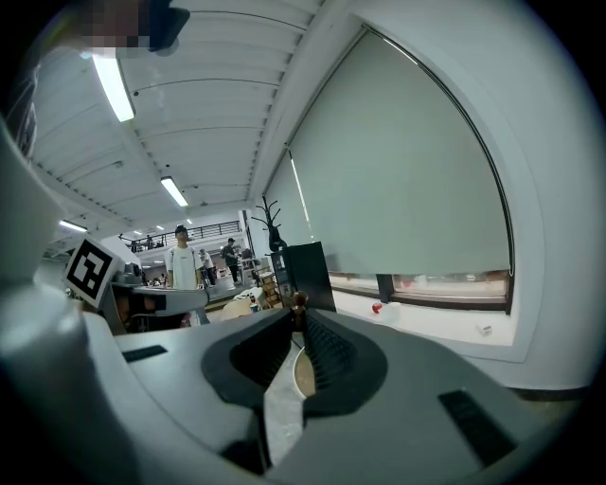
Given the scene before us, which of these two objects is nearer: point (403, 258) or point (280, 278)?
point (403, 258)

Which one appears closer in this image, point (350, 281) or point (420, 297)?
point (420, 297)

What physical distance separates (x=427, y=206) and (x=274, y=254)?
1.275 meters

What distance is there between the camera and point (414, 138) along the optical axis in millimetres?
616

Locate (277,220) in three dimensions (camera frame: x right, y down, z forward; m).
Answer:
(-0.514, -0.400, 2.875)

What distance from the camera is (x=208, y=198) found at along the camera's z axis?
3291 millimetres

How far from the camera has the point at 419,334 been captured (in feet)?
1.927

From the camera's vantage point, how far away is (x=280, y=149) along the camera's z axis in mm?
2041

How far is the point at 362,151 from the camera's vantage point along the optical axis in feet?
3.146

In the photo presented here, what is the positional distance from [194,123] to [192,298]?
230.3cm

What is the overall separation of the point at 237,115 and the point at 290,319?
91.81 inches

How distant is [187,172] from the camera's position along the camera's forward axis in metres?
2.119

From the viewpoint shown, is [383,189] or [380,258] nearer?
[383,189]

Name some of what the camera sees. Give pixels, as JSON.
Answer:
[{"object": "blinded window", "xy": [417, 188]}]

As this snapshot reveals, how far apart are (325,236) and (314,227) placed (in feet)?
0.697

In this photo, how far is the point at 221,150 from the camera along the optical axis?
6.404ft

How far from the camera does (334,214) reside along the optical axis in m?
1.396

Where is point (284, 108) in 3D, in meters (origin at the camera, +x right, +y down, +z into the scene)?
(-0.225, -1.590, 1.366)
